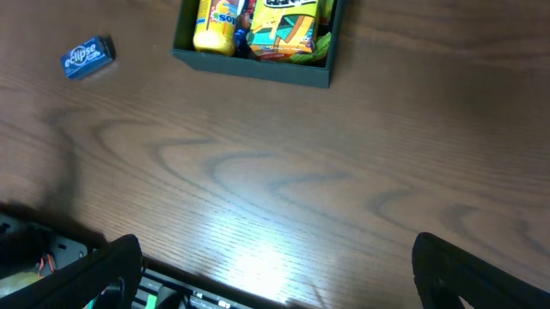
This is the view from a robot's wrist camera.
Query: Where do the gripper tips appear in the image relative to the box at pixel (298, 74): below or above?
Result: below
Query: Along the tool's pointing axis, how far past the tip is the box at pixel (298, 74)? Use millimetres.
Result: 284
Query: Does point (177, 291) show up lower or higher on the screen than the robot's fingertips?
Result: lower
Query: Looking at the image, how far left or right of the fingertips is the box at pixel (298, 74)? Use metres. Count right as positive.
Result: 0.030
